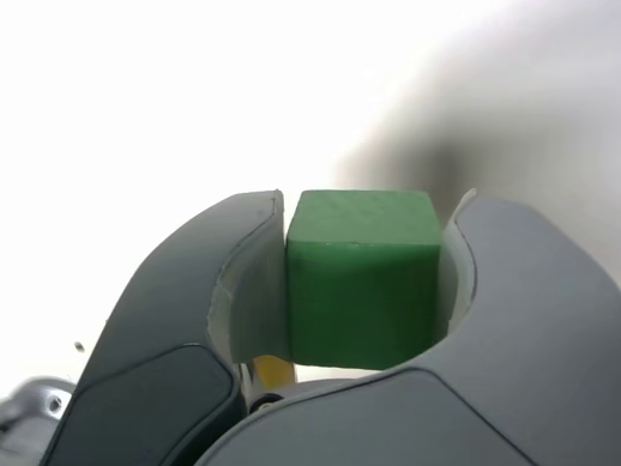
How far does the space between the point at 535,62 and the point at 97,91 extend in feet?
0.811

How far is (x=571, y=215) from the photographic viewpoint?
27.5cm

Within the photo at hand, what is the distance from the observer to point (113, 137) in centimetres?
29.2

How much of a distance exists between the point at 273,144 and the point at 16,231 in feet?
0.696

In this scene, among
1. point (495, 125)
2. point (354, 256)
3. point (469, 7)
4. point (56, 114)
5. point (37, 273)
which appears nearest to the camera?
point (354, 256)

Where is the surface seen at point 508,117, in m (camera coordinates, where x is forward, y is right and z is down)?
(0.257, 0.106, -0.062)

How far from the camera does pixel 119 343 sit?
75 millimetres

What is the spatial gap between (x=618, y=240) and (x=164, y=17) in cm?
28.7

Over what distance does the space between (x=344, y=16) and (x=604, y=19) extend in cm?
12.4

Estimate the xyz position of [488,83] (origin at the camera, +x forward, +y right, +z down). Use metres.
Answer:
(0.250, 0.093, -0.078)

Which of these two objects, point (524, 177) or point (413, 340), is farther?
point (524, 177)

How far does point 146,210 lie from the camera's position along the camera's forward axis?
31.2 cm

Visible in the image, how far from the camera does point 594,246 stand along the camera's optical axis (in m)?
0.282

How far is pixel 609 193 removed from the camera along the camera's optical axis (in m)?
0.267

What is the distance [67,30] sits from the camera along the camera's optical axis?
0.266 meters

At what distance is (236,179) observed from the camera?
29.4 centimetres

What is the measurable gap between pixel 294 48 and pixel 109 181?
151mm

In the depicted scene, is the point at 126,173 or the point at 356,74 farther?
the point at 126,173

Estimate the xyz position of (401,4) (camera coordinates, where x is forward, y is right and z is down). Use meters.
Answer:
(0.239, 0.045, -0.116)

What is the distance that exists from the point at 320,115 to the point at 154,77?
10.1cm

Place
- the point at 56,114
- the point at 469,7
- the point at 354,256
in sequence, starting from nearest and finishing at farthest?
the point at 354,256 → the point at 469,7 → the point at 56,114

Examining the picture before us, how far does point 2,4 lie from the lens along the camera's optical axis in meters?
0.264
